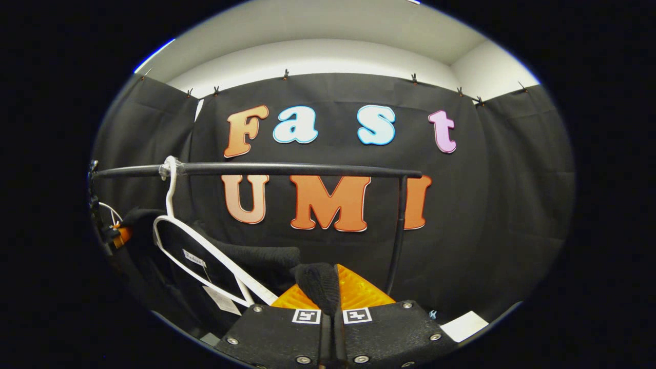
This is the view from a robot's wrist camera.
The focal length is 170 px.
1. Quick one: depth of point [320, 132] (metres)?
0.795 metres
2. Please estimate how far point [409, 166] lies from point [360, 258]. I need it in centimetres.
59.6 centimetres
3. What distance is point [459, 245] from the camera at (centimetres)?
71.5 centimetres
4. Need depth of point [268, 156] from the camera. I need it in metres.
0.817 metres
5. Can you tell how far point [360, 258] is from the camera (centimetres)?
76.5 centimetres
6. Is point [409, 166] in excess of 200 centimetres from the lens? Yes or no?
no
